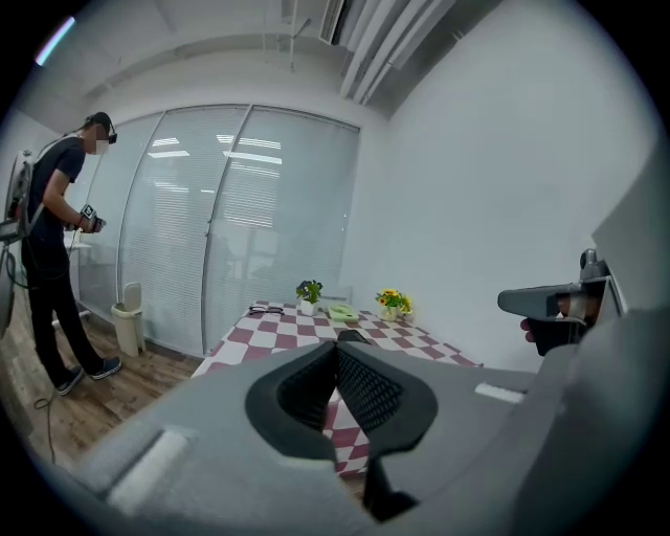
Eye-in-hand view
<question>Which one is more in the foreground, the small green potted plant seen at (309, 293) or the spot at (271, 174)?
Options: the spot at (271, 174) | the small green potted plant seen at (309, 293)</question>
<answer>the small green potted plant seen at (309, 293)</answer>
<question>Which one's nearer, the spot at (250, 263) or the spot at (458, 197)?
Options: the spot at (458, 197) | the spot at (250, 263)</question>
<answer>the spot at (458, 197)</answer>
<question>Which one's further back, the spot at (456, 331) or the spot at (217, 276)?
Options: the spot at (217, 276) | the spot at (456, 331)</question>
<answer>the spot at (217, 276)</answer>
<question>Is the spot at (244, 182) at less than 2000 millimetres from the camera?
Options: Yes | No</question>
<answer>Yes</answer>
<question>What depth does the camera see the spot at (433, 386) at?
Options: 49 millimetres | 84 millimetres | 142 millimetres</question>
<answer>49 millimetres</answer>
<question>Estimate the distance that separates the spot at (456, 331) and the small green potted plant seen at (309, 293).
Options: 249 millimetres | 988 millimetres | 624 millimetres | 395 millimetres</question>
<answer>624 millimetres</answer>
